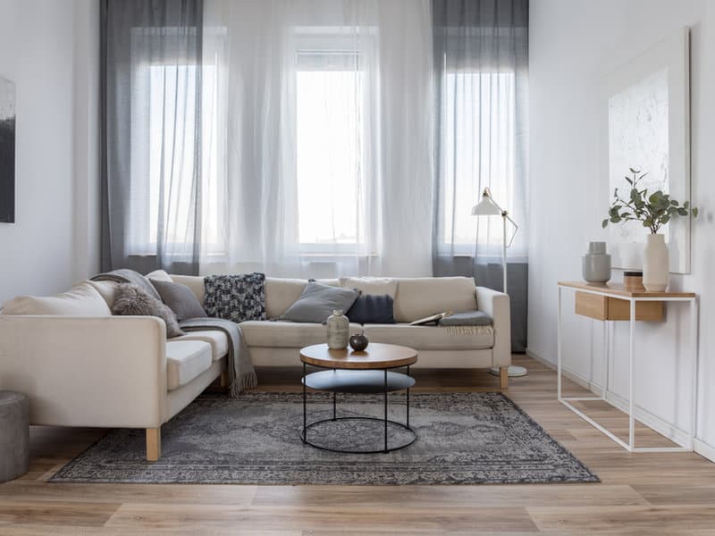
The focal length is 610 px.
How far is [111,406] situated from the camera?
2.82 metres

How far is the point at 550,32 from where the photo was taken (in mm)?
5058

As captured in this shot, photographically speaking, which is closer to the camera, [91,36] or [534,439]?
[534,439]

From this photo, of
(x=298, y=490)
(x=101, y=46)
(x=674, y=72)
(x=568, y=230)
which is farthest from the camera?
(x=101, y=46)

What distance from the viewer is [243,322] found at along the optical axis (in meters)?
4.45

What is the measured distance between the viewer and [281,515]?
2.29 m

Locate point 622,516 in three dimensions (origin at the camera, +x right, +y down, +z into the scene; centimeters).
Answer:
(99, 93, 230)

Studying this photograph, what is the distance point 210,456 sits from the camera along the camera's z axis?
2.92m

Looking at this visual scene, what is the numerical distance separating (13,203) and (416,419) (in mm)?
3178

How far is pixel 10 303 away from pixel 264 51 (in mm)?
3405

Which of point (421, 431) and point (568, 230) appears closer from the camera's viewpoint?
point (421, 431)

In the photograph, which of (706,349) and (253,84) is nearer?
(706,349)

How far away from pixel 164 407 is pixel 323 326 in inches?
65.7

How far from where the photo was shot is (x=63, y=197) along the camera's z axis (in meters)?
5.11

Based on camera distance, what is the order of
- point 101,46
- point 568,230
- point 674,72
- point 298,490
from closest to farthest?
1. point 298,490
2. point 674,72
3. point 568,230
4. point 101,46

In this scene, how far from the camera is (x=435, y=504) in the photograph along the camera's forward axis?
2405 millimetres

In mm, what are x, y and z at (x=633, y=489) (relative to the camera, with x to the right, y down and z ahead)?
(1151, 924, 2567)

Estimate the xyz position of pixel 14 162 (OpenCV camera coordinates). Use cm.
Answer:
(-245, -76, 429)

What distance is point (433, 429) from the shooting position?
3.38 metres

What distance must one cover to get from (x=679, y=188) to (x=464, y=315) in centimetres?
176

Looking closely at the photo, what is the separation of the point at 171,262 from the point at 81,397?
9.21 ft

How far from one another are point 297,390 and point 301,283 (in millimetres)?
1035

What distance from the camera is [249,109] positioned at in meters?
5.50
